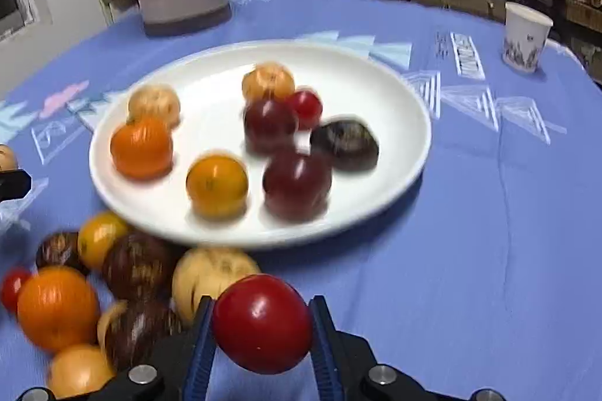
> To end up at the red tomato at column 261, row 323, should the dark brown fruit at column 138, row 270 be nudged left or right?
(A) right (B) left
(A)
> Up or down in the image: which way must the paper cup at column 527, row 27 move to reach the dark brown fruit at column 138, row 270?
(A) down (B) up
(A)
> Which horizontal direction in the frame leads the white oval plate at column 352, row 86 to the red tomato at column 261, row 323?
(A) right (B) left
(B)
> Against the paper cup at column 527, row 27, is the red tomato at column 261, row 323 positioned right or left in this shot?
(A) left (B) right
(A)
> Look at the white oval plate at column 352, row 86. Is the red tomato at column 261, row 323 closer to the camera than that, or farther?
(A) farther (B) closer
(B)
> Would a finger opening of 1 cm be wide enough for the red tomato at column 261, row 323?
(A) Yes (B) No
(B)
